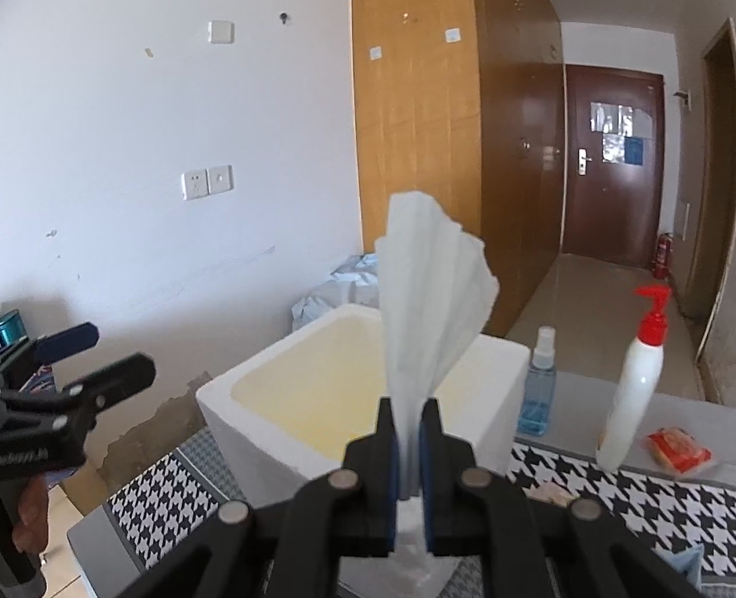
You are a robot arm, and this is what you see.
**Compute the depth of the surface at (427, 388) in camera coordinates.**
Approx. 11.1 cm

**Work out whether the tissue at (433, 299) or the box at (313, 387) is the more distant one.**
The box

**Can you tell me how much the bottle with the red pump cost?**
No, I can't tell its price from the photo.

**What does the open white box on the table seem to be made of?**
Polystyrene foam

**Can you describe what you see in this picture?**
A gripper holds a white tissue over a table with an open white box, a spray bottle and a red-topped pump bottle, with a wooden wardrobe and a dark reddish door in the background.

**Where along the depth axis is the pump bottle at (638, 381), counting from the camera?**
Approx. 24.3 cm

